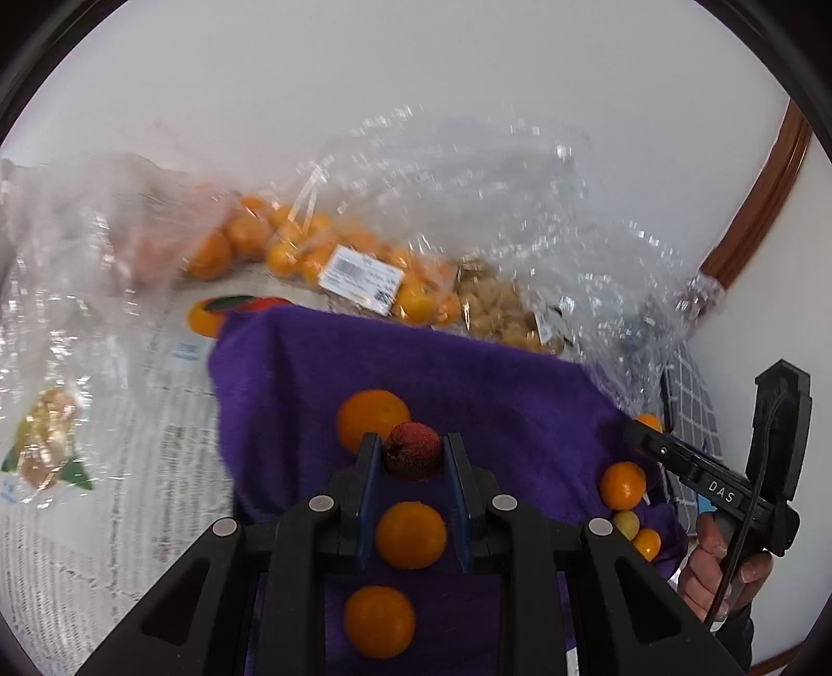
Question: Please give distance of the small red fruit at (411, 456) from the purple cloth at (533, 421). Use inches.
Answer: 6.3in.

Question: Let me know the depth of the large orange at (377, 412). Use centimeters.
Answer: 16.0cm.

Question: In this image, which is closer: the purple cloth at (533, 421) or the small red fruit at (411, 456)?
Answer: The small red fruit.

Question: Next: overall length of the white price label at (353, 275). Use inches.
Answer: 2.3in.

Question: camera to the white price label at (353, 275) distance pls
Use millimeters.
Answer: 237mm.

